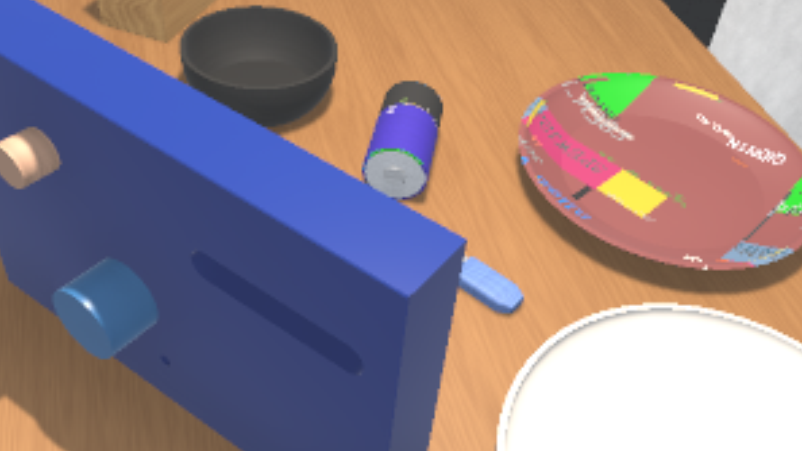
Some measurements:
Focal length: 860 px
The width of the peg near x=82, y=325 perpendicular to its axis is 2.9 cm.
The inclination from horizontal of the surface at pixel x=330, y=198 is 0°.
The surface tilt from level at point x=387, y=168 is 88°.
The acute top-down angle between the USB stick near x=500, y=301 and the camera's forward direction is 53°.
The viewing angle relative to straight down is 47°.
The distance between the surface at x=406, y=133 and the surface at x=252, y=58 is 13.5 cm.
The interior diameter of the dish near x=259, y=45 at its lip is 7.8 cm.
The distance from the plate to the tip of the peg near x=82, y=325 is 2.0 cm.
